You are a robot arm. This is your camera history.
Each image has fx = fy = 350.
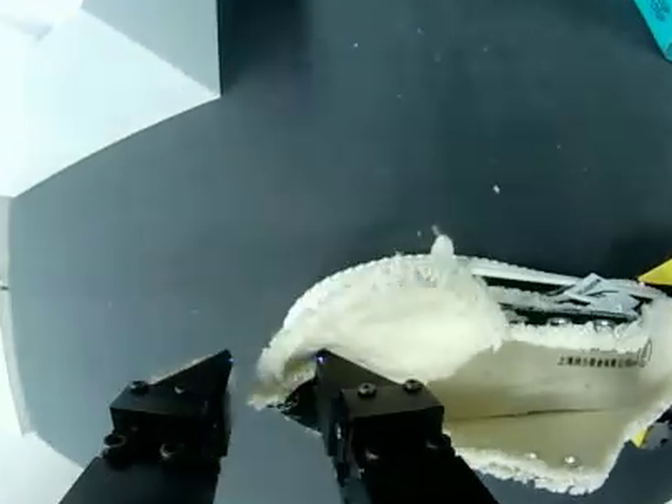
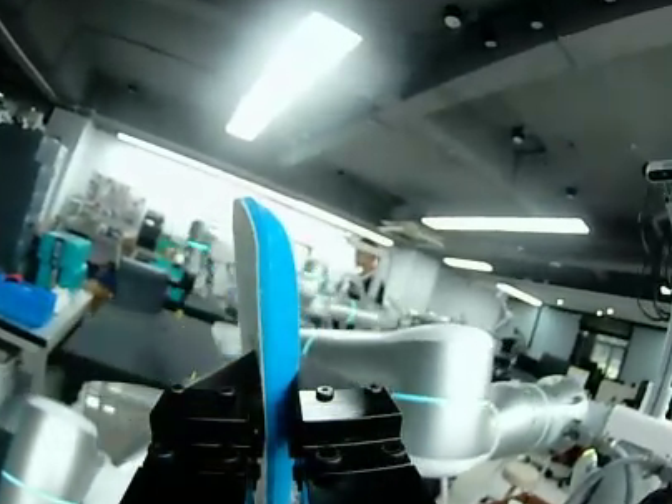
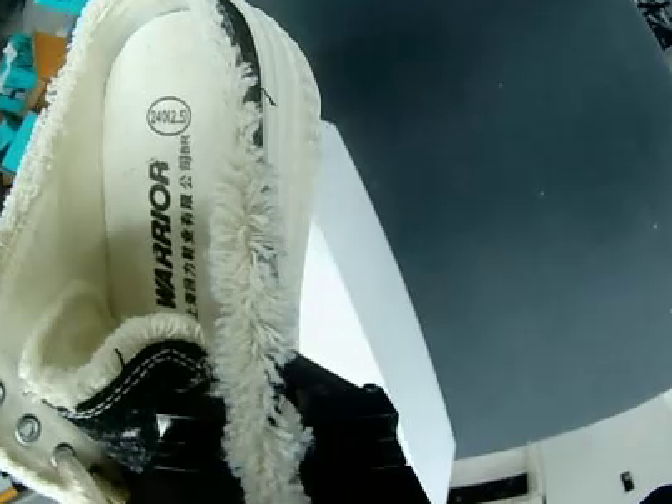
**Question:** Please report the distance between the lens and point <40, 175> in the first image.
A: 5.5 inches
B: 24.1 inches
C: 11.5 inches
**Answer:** C

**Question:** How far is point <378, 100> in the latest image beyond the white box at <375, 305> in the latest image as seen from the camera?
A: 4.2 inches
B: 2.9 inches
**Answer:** B

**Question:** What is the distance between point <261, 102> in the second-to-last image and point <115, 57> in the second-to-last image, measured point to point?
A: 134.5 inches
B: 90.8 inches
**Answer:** B

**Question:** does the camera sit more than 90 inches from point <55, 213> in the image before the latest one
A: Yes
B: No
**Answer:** A

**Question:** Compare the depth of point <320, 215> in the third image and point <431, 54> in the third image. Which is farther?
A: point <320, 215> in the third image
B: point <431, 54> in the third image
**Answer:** B

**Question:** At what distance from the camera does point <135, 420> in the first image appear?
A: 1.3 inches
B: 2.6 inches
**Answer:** B

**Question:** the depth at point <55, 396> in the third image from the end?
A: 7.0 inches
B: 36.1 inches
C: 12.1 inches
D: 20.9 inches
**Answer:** C

